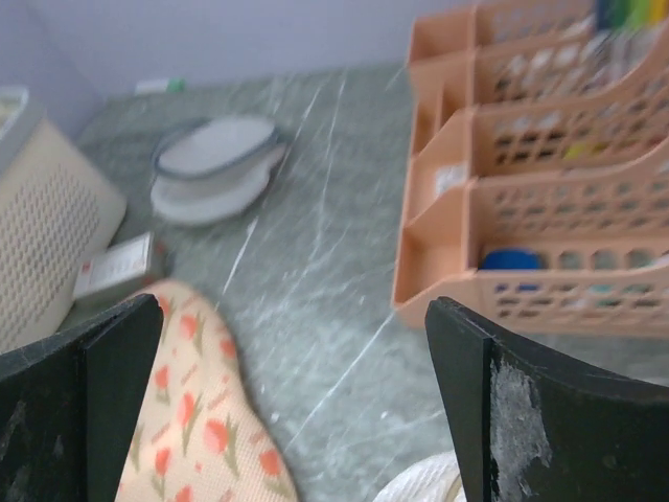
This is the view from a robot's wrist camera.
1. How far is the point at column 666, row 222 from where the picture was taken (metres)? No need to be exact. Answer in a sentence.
That's 0.35 metres.
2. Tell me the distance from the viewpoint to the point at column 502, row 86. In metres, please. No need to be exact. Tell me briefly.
0.45 metres from the camera.
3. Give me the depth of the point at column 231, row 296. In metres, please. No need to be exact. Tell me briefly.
0.49 metres.
